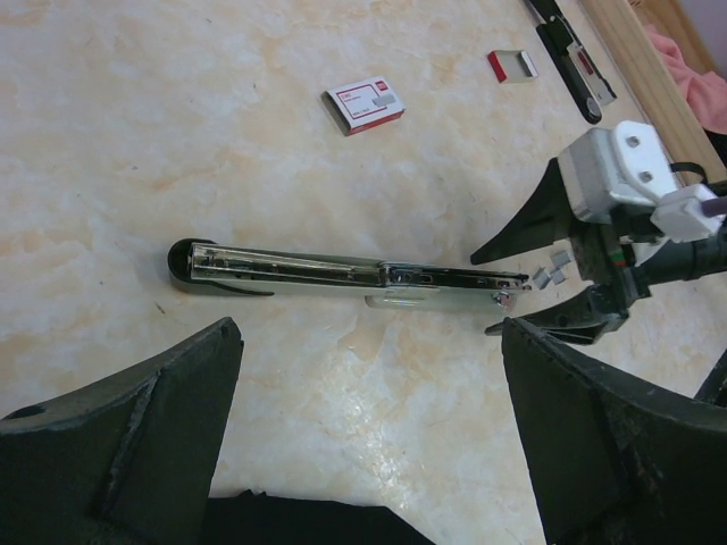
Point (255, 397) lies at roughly twenty-seven centimetres from the camera.
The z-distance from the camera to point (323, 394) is twenty-nine centimetres.
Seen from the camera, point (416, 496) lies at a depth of thirty centimetres.
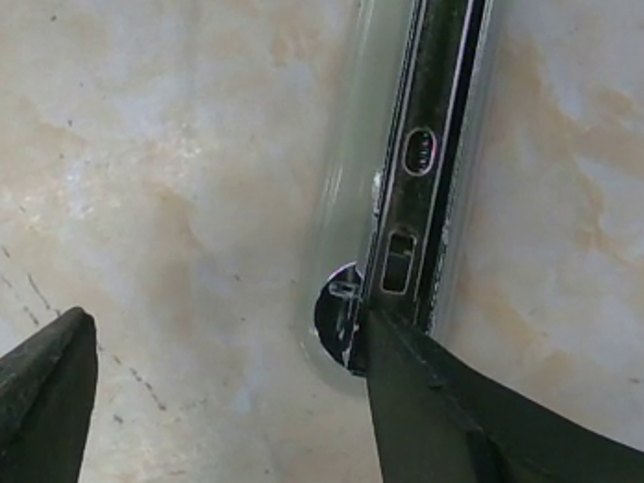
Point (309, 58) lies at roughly seventeen centimetres from the camera.
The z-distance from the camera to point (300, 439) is nineteen centimetres.
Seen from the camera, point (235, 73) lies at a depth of seventeen centimetres.
